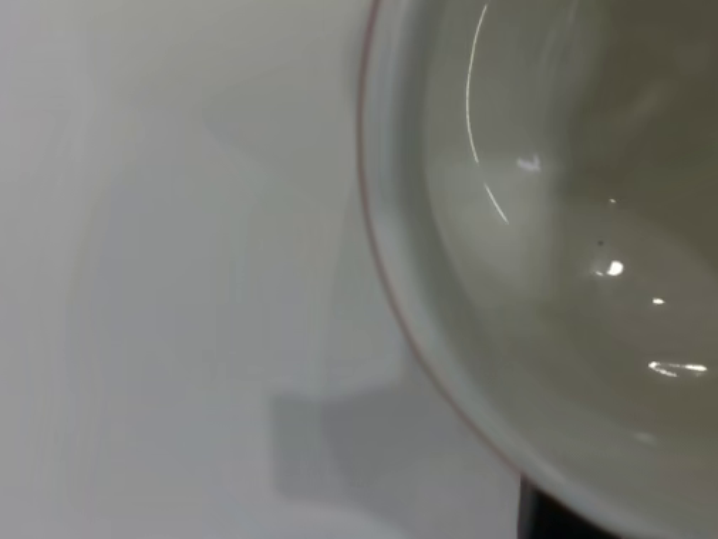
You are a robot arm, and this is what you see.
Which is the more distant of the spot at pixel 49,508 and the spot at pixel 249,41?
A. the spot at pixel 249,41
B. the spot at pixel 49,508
B
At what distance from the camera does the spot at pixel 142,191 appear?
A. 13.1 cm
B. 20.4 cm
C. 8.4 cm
B
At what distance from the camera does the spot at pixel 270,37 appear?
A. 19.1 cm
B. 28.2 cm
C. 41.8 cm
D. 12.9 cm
A
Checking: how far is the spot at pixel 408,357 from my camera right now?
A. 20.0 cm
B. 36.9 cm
A
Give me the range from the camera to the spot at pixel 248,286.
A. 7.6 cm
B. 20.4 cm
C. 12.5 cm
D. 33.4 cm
B
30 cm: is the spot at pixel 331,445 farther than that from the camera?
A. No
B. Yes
A
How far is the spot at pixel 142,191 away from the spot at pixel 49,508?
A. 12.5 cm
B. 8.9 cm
B
